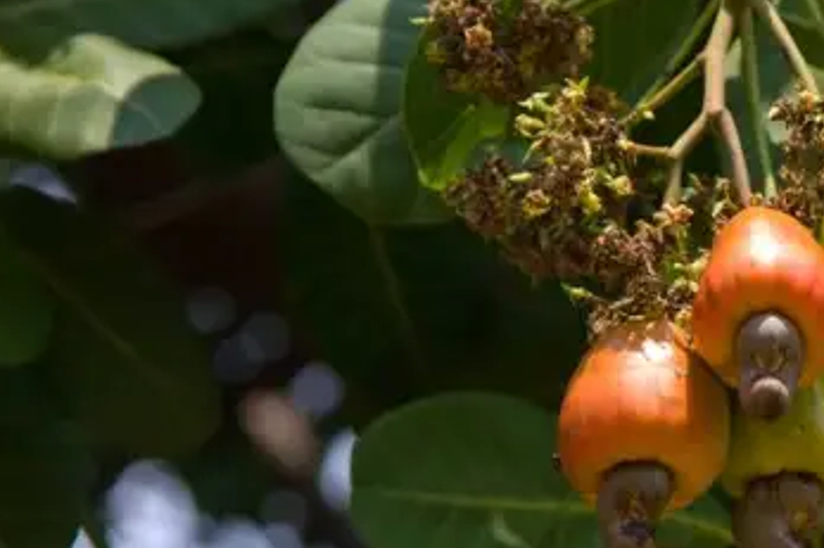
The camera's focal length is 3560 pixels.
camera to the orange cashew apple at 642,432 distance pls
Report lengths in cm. Estimated at 119.0 cm.
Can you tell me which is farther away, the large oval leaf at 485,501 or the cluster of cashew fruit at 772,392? The large oval leaf, it's more distant.
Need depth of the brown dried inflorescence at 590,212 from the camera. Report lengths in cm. I'd estimate 123.6 cm.
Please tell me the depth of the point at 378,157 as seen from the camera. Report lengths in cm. Around 146.9 cm.
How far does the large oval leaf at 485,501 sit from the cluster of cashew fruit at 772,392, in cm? My estimate is 40.1 cm.
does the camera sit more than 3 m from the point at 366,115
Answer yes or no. No
